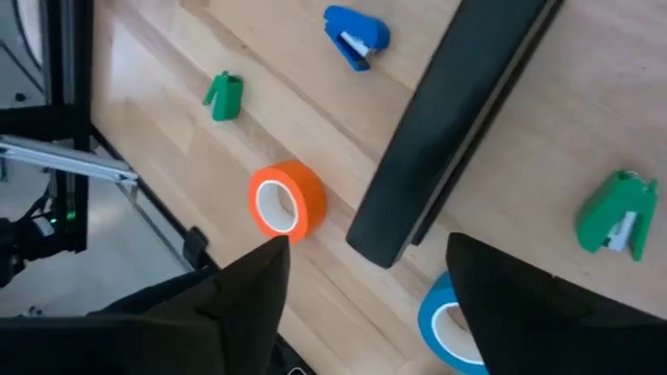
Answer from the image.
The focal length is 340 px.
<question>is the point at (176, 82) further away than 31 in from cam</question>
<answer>nope</answer>
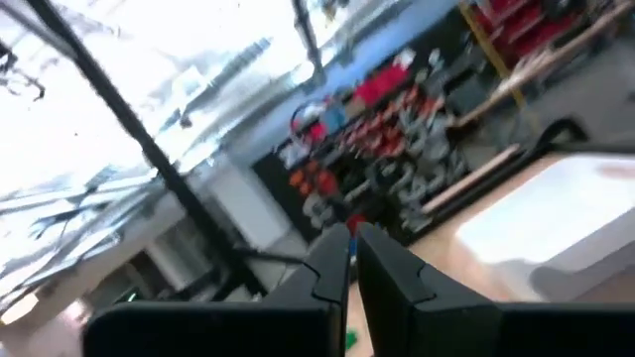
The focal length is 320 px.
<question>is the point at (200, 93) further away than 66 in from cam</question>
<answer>yep</answer>
